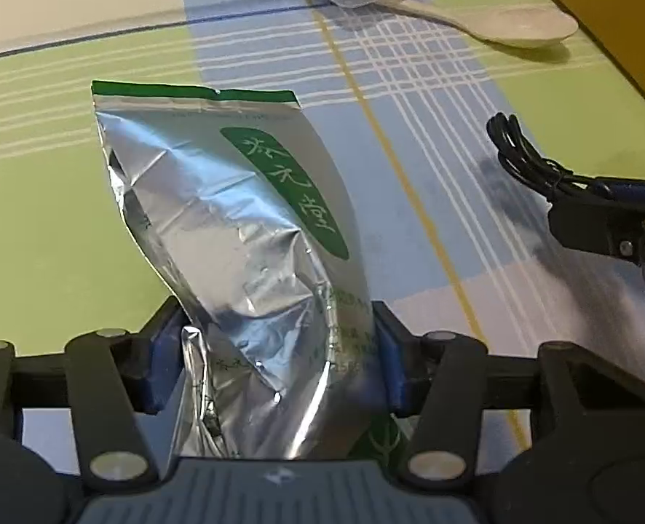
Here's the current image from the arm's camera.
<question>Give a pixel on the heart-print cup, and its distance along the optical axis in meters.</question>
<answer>This image doesn't seem to have a heart-print cup in it.</answer>
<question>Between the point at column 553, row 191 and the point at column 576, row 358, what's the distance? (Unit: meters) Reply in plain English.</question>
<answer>Looks like 0.108 m.</answer>
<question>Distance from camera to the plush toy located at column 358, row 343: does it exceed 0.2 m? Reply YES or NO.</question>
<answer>No plush toy in view, so I can't say.</answer>
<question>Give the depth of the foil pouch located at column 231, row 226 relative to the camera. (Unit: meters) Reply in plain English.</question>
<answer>Around 0.134 m.</answer>
